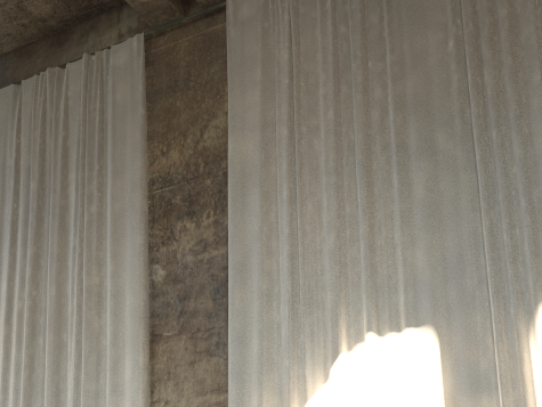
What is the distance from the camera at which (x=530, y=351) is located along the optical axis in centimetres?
813

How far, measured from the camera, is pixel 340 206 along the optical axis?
379 inches

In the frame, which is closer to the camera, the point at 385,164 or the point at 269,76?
the point at 385,164

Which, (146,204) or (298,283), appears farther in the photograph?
(146,204)

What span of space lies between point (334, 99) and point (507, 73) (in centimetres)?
171

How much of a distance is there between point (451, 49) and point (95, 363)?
467cm

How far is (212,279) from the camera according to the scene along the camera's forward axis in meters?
10.2

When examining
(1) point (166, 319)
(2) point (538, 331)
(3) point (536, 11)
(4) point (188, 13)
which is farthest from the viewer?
(4) point (188, 13)

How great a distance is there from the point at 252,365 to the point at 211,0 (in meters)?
4.44

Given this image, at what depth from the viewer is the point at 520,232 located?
8.64 m

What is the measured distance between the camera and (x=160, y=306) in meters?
10.4

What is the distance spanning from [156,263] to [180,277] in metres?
0.38

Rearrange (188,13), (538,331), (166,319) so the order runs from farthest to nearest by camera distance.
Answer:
1. (188,13)
2. (166,319)
3. (538,331)

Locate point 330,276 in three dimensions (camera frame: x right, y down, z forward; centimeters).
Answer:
(55, 67, 928)

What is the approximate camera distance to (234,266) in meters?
9.90

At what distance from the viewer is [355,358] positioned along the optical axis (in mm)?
8870

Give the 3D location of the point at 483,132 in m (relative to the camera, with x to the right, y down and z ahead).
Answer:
(1.89, -0.61, 9.19)

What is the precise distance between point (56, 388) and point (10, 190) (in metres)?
2.72

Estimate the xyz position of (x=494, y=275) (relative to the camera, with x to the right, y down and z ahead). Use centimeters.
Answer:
(189, 61, 850)

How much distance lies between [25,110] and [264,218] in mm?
3943

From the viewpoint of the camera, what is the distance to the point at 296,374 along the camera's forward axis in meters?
9.05

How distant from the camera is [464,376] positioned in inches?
325

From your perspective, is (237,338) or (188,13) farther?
(188,13)
